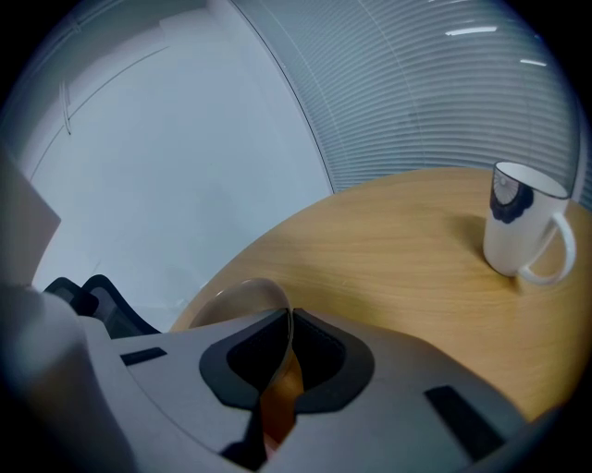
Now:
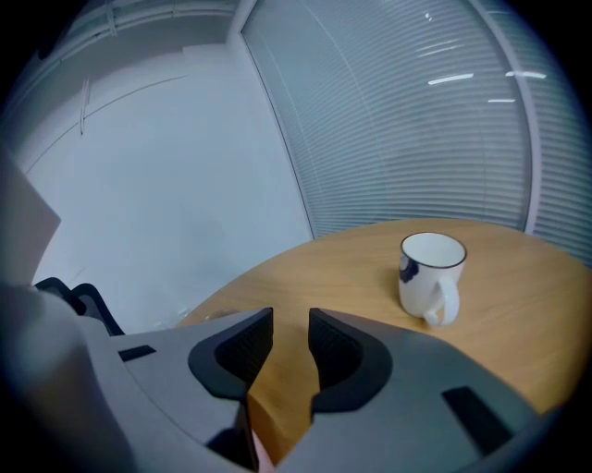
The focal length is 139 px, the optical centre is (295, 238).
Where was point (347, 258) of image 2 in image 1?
[397, 206]
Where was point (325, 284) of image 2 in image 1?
[377, 237]
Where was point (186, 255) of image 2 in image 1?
[200, 229]
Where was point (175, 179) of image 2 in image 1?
[177, 151]
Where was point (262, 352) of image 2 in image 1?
on the gripper
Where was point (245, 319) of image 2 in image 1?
on the gripper
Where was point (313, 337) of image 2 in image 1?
on the gripper
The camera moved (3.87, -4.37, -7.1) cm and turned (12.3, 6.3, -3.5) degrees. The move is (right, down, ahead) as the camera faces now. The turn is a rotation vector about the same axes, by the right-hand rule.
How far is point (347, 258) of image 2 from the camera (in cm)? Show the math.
In image 1: (397, 206)
Lens distortion: too large to triangulate
Depth ≈ 31.0 cm
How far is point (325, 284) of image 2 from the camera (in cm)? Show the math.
In image 1: (377, 237)
Lens distortion: too large to triangulate
Depth ≈ 26.3 cm
